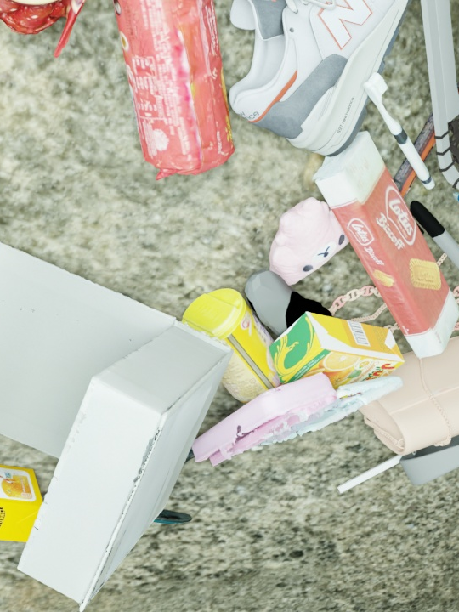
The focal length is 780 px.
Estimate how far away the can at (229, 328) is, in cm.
74.6
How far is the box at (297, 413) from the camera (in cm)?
75.8
